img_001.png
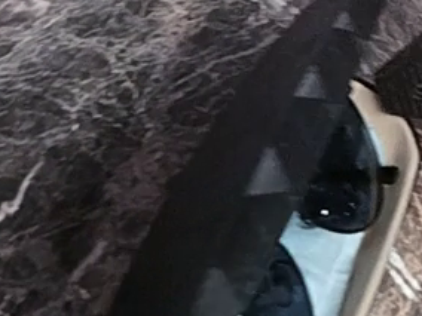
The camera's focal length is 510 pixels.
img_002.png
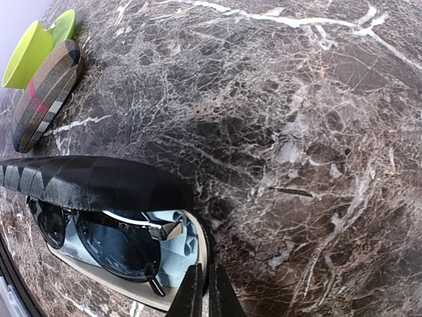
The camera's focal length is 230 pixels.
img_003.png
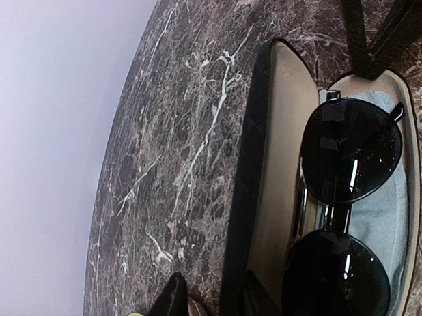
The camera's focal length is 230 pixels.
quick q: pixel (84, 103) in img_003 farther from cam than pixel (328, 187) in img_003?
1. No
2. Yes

2

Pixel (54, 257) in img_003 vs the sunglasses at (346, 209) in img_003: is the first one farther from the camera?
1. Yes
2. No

1

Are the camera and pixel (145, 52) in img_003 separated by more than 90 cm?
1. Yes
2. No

2

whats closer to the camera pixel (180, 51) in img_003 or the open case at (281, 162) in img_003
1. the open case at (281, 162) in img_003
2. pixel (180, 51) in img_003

1

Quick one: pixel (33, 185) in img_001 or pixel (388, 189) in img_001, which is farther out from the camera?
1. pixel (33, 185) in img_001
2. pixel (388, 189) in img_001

2

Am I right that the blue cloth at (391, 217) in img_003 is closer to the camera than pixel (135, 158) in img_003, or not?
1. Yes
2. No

1

